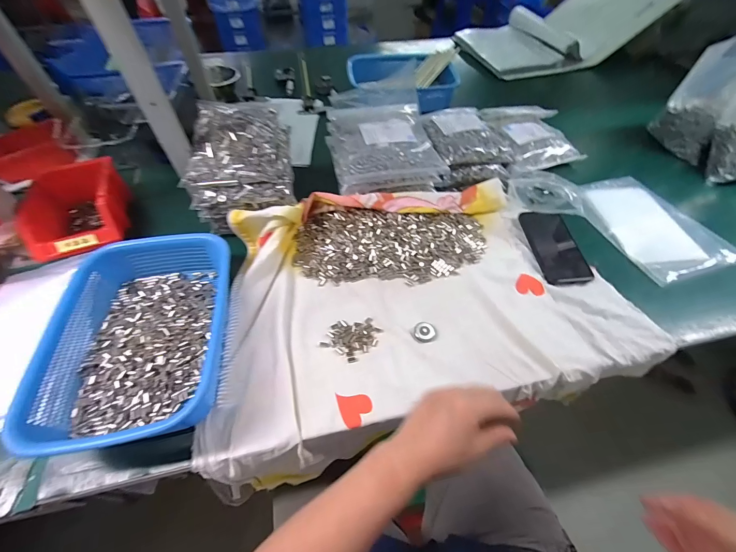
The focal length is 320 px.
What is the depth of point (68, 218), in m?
0.520
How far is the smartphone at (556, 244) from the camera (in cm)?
57.8
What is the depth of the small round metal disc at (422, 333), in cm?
47.6
